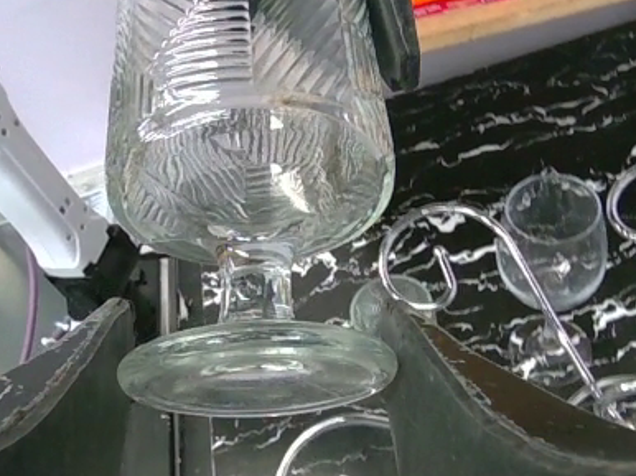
Do you think the spot at (203, 229) or the spot at (501, 150) is closer to the camera? Reply in plain English.

The closer one is the spot at (203, 229).

How far does the camera sit from the spot at (506, 328)? Reply in plain English.

Around 62.7 centimeters.

What is the distance between the camera and the spot at (626, 229)? Reply in plain English.

Looks like 64.9 centimeters.

the spot at (427, 438) vs the spot at (239, 15), which is further away
Reply in plain English.

The spot at (239, 15) is farther.

How far into the scene is the spot at (361, 203), counting from the camera? Reply in plain English.

The depth is 14.3 centimeters.

The spot at (626, 229) and the spot at (501, 150): distance? Reply in plain English.

Close to 17.7 centimeters.

